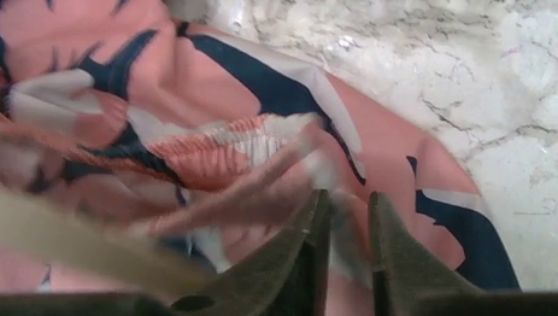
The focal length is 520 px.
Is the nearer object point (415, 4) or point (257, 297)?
point (257, 297)

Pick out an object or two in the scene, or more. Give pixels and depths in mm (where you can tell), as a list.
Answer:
- blurred hanger bar (1, 224)
- pink shorts (37, 37): 310 mm

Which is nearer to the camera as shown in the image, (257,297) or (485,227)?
(257,297)

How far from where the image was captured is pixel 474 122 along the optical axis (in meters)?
0.246

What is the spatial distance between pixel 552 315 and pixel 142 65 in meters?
0.254

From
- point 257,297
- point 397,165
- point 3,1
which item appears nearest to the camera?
point 257,297

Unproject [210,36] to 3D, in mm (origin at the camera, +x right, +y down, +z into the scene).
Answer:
(-33, -61, 271)

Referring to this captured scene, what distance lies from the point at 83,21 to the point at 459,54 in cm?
20.0

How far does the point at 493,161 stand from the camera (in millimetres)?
244

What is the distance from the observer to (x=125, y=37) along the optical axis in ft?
0.900

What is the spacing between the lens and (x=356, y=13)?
10.42 inches

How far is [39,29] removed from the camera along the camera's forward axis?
311 mm

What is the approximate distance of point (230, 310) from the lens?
73 mm

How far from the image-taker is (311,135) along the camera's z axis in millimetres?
224

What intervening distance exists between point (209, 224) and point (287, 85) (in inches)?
3.10

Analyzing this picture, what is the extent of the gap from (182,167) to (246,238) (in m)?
0.043

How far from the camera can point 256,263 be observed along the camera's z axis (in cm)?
9.7

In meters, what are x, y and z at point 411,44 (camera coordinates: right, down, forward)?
(0.067, -0.058, 0.255)
